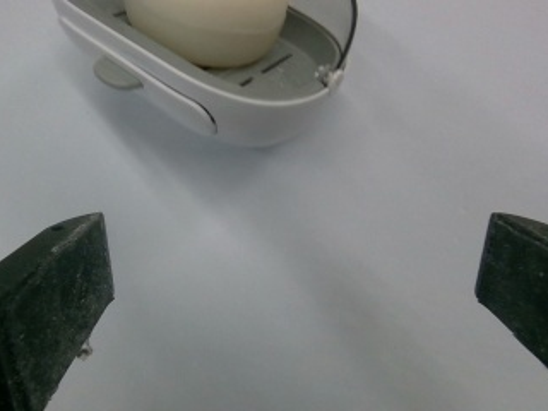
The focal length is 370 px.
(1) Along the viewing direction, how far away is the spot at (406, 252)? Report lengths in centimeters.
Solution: Estimated at 17 cm.
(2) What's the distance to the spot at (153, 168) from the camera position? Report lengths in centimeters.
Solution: Roughly 18 cm.
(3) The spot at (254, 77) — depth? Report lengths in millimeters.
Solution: Looks like 176 mm.
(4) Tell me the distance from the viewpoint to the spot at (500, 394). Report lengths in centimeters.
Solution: It's 15 cm away.
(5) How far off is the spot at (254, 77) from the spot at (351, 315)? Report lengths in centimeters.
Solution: 12 cm
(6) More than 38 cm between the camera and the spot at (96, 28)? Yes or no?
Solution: No
